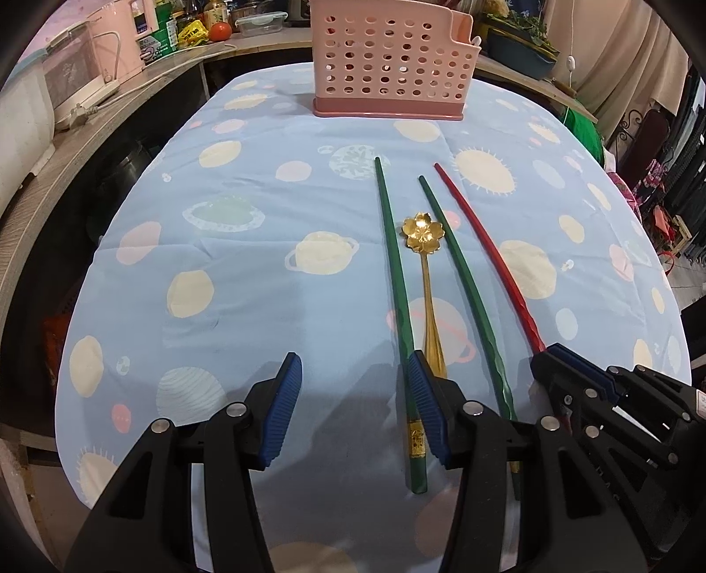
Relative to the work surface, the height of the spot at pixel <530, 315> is 0.0 cm.
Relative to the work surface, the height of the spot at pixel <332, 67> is 5.8 cm.
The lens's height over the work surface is 13.8 cm.
